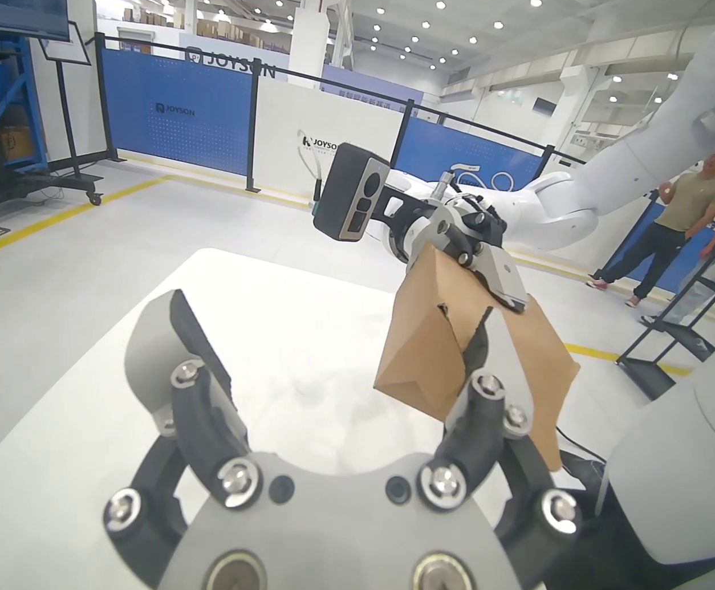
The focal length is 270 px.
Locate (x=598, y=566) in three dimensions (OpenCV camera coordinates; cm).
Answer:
(49.9, 55.8, 49.6)

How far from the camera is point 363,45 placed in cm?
486.7

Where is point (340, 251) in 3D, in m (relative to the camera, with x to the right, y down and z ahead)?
(-0.141, -0.361, 2.283)

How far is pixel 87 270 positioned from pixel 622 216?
488.5 cm

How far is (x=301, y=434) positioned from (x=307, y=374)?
0.096m

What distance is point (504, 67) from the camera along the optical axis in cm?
462.7

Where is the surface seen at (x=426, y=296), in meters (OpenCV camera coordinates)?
(0.039, 0.001, 0.157)

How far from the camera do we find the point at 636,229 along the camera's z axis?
312.3 centimetres

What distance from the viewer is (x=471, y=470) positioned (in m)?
0.062

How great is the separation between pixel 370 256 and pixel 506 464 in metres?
2.312

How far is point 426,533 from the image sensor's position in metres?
0.052

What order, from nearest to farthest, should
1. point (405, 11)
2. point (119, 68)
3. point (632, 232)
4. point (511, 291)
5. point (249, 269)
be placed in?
1. point (511, 291)
2. point (249, 269)
3. point (119, 68)
4. point (632, 232)
5. point (405, 11)

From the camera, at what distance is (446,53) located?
4895mm

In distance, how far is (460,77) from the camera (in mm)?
5108

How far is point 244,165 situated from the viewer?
9.321 ft

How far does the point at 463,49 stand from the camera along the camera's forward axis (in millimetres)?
4775

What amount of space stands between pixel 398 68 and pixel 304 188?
3965 mm

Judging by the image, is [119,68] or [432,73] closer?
[119,68]

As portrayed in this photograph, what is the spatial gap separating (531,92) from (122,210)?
5.981 m

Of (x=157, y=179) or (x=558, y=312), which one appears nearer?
(x=558, y=312)

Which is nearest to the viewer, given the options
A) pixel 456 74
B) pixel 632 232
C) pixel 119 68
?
pixel 119 68

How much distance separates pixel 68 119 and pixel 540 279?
4.629m

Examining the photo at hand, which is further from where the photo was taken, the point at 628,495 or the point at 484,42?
the point at 484,42
